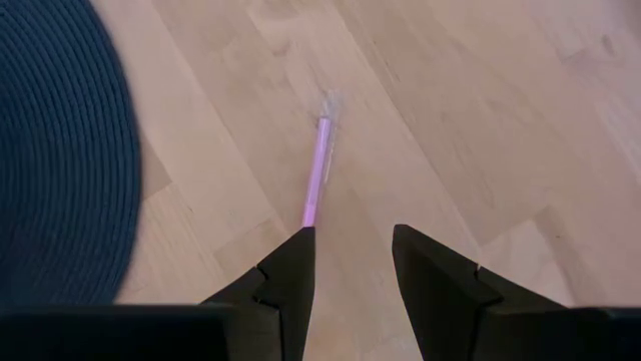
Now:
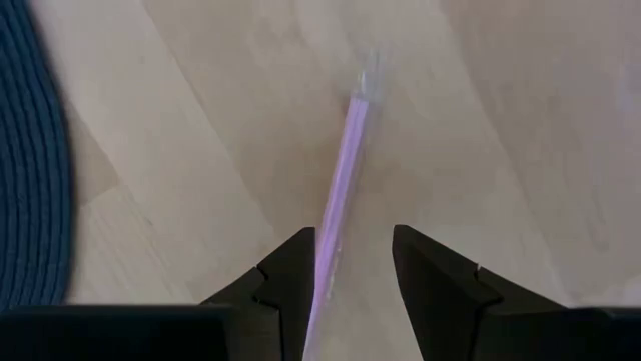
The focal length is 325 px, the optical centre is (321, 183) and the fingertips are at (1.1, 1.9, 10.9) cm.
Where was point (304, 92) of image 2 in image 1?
[291, 118]
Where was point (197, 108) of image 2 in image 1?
[225, 132]
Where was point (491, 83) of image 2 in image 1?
[405, 106]
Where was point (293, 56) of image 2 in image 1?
[284, 96]
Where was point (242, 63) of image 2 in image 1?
[253, 102]
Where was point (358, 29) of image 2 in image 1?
[321, 78]
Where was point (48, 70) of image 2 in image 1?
[132, 112]
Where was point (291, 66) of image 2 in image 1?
[283, 102]
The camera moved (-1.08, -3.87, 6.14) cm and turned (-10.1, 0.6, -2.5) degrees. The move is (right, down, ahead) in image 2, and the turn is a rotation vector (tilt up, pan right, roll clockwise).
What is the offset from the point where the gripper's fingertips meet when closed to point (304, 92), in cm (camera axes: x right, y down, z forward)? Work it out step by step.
Same point in image 1: (291, 118)
Lens distortion: small
Without the rotation = (291, 118) rotated by (10.1, -0.6, 2.5) degrees = (290, 54)
Parallax in y = 54 - 92 = -38 px
Pixels from centre = 54 - 183 = -129 px
Depth = (focal length · move down - pixels from centre · move ahead) / parallax = (325 · (-3.87) - (-129) · 6.14) / (-38) = (-1257.75 - (-792.06)) / (-38) = -465.69 / (-38) = 12.3 cm
Right of the camera = (x - centre x) · depth / focal length = (304 - 321) · 12.3 / 325 = -0.6 cm
Down from the camera = (y - centre y) · depth / focal length = (92 - 183) · 12.3 / 325 = -3.4 cm
Offset = (right, down, depth) - fingertips = (-0.6, -3.4, 12.3) - (1.1, 1.9, 10.9) = (-1.7, -5.3, 1.4) cm
Is that point where the fingertips would close? no
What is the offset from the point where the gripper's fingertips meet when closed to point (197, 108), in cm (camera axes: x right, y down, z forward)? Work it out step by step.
Same point in image 1: (225, 132)
Lens distortion: small
Without the rotation = (225, 132) rotated by (10.1, -0.6, 2.5) degrees = (220, 66)
Parallax in y = 66 - 108 = -42 px
Pixels from centre = 66 - 183 = -117 px
Depth = (focal length · move down - pixels from centre · move ahead) / parallax = (325 · (-3.87) - (-117) · 6.14) / (-42) = (-1257.75 - (-718.38)) / (-42) = -539.37 / (-42) = 12.8 cm
Right of the camera = (x - centre x) · depth / focal length = (197 - 321) · 12.8 / 325 = -4.9 cm
Down from the camera = (y - centre y) · depth / focal length = (108 - 183) · 12.8 / 325 = -3.0 cm
Offset = (right, down, depth) - fingertips = (-4.9, -3.0, 12.8) - (1.1, 1.9, 10.9) = (-6.0, -4.9, 1.9) cm
Is that point where the fingertips would close? no
